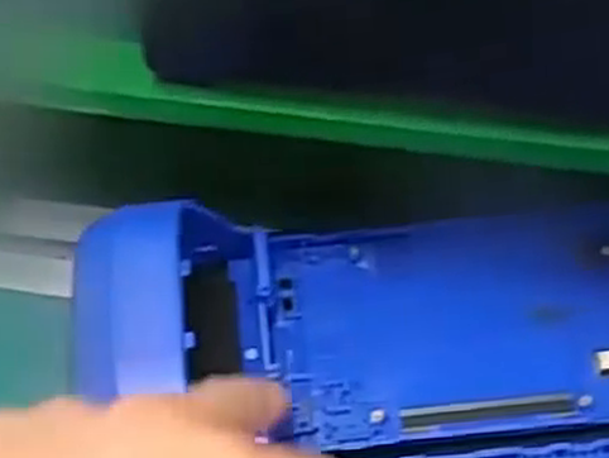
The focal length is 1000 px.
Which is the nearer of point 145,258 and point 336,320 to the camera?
point 145,258

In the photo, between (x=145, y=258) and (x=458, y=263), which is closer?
(x=145, y=258)

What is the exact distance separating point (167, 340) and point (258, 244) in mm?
62

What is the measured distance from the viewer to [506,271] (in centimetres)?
36.0

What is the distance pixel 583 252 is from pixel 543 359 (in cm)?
4.2

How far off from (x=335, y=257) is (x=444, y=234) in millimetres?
41

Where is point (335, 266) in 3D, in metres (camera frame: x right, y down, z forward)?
(0.011, 0.014, 0.363)

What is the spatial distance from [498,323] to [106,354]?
13.8cm

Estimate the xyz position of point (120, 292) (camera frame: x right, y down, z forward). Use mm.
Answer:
(-57, 20, 308)

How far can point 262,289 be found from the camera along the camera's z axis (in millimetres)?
339

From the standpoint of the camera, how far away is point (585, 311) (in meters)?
0.348

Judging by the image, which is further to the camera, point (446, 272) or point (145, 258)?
point (446, 272)

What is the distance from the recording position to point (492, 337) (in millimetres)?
349

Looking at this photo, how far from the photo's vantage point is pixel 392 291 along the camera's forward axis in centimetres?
35.9

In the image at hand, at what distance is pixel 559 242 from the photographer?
14.18 inches

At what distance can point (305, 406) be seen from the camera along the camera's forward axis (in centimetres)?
33.3

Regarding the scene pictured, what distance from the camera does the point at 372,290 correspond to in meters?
0.360

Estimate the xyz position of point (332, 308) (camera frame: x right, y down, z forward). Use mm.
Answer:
(10, 28, 355)

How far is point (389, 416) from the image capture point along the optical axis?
334 millimetres

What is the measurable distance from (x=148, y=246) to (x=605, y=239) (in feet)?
0.526
